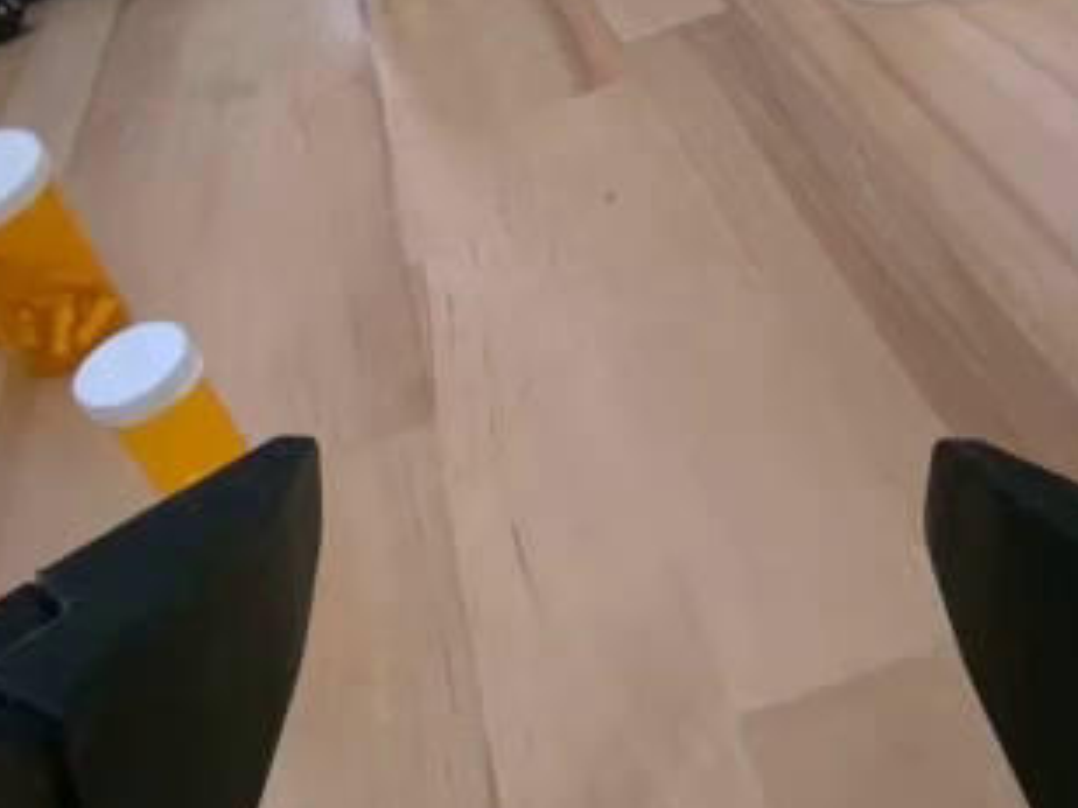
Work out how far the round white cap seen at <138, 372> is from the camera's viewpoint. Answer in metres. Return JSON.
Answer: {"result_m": 0.24}
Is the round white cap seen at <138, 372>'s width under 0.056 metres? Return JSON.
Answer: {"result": true}
